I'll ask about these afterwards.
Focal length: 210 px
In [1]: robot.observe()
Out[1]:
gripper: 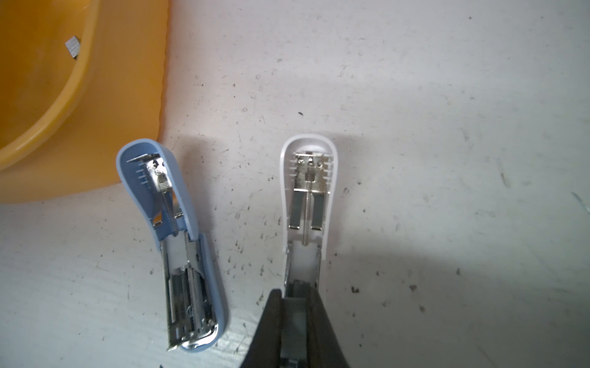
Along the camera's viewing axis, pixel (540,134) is 125 millimeters out.
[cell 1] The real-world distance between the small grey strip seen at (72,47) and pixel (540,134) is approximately 375 millimeters.
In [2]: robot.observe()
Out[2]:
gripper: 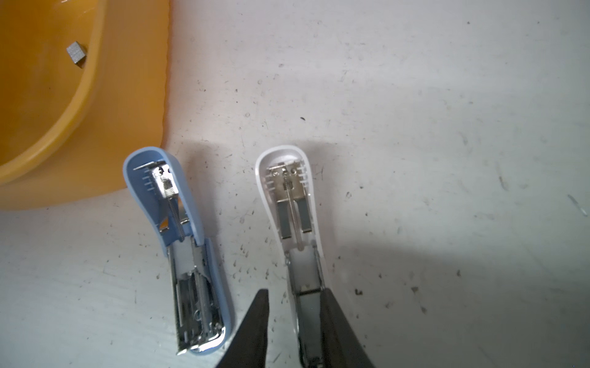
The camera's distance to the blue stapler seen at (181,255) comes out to 120 millimeters.
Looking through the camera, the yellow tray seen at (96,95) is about 100 millimeters away.
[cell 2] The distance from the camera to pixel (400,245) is 122 millimeters.
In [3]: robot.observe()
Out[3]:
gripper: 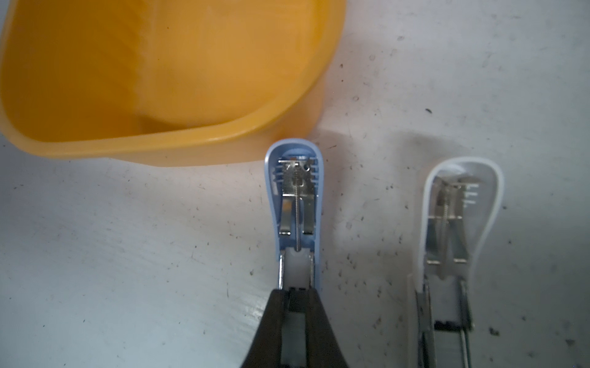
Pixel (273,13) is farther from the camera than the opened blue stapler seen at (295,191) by 50 millimeters.
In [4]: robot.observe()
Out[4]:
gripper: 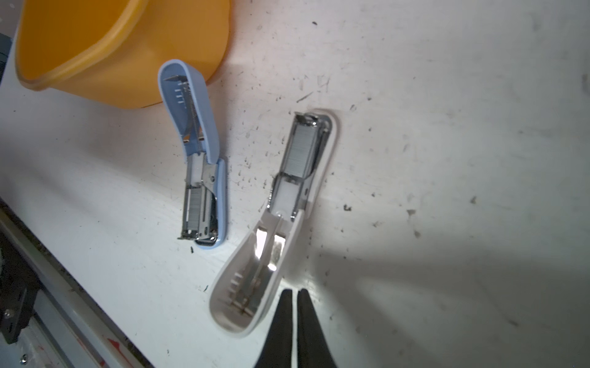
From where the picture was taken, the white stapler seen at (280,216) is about 114 millimeters away.
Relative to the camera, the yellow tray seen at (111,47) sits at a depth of 104 millimeters.
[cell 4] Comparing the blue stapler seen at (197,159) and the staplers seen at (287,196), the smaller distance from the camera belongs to the staplers.
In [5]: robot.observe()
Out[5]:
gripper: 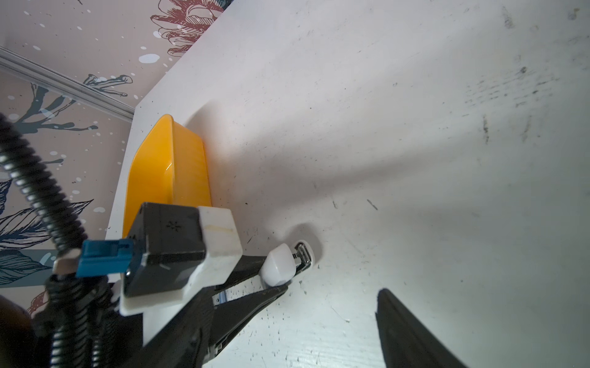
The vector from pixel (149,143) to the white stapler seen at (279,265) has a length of 366 millimeters.
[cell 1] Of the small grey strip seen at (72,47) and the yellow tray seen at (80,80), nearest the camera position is the yellow tray.
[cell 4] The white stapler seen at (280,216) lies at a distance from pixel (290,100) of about 70 millimeters.
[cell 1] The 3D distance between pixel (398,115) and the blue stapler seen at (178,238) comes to 157 millimeters.
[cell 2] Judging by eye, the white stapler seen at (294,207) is 112 millimeters from the camera.
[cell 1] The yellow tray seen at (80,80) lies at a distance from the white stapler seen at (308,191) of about 118 millimeters.
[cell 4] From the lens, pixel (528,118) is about 88 millimeters away.
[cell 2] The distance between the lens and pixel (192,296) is 114 millimeters.
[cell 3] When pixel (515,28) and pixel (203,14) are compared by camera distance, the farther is pixel (203,14).
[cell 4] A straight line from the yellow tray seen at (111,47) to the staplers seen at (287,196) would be 114 millimeters long.
